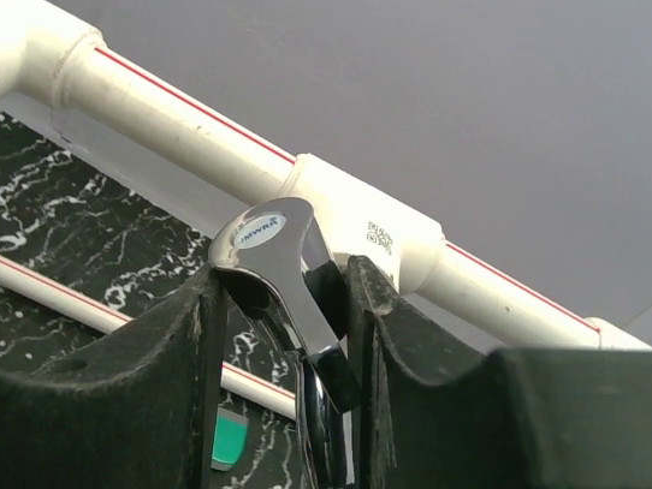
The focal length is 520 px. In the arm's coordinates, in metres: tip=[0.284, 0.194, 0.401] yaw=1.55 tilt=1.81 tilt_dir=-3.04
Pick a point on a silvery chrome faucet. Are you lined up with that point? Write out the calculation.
Silvery chrome faucet: pixel (273, 263)
Going straight down, the gripper lands at: (287, 267)
Error right in the picture ≈ -0.011 m
Error up in the picture ≈ -0.021 m
Picture right, in the arm's axes = (cos(yaw), sin(yaw)) = (cos(1.55), sin(1.55)) = (0.021, 1.000)
Picture up, in the arm's axes = (-sin(yaw), cos(yaw)) = (-1.000, 0.021)
Move = error right × picture right + error up × picture up = -0.011 × (0.021, 1.000) + (-0.021) × (-1.000, 0.021) = (0.021, -0.011) m
Goal = tip + move = (0.284, 0.194) + (0.021, -0.011) = (0.305, 0.183) m
Length of the move = √(0.021² + (-0.011)²) = 0.024 m
Lined up (within 0.02 m)? 0.024 ≥ 0.02, so no
